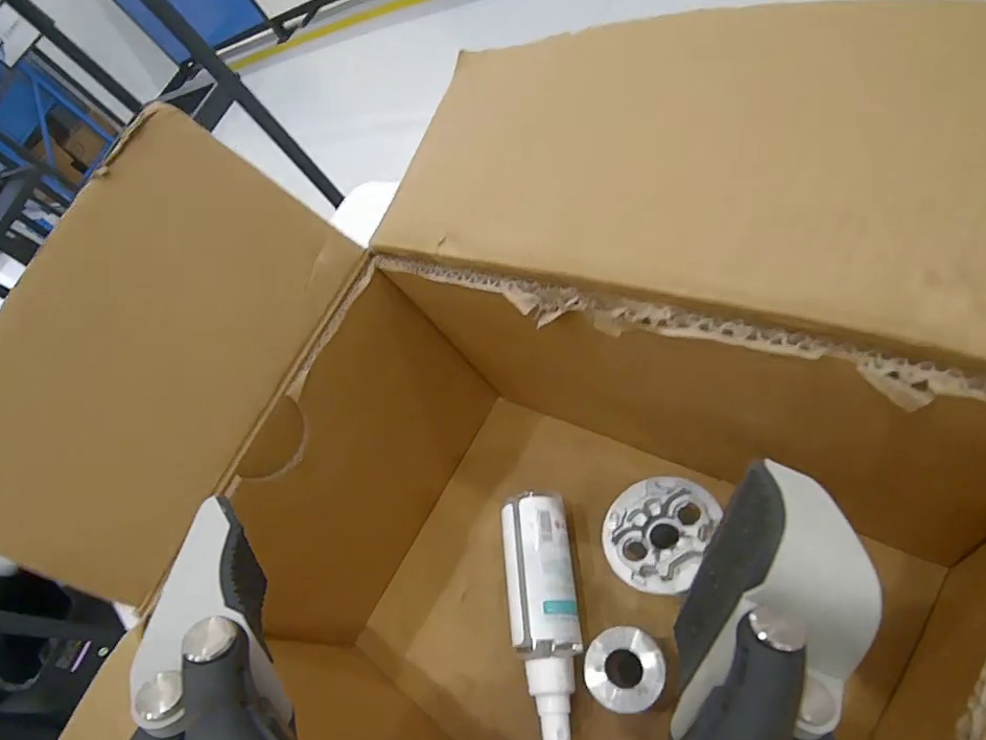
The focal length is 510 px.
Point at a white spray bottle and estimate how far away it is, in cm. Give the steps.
Pixel: (540, 574)
Endpoints: (509, 624), (579, 615)
Span in the image = √((579 − 509)² + (624 − 615)²) = 71 px
Actual span ≈ 3.9 cm
Distance = focal length × actual span ÷ span in the image = 510 × 3.9 ÷ 71 = 28.0 cm
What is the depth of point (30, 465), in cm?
21.4
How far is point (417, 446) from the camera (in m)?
0.340
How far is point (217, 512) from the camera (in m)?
0.108
